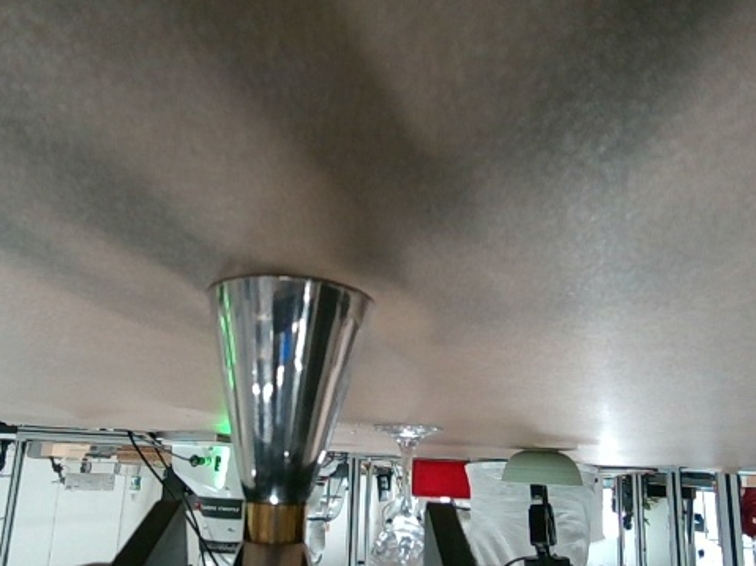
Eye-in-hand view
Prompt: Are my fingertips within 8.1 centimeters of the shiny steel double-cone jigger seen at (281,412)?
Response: yes

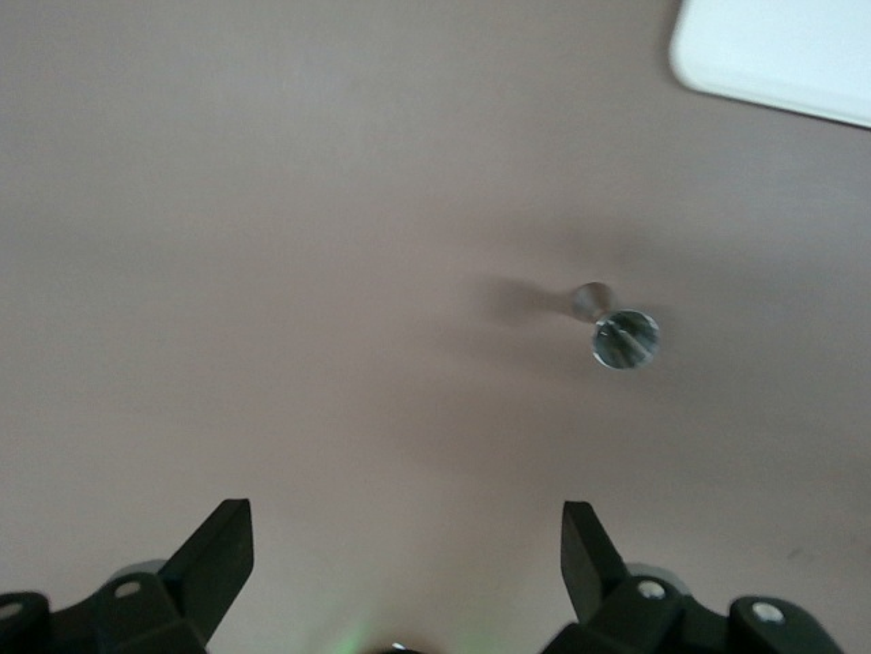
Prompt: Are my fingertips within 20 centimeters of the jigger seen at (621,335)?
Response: no

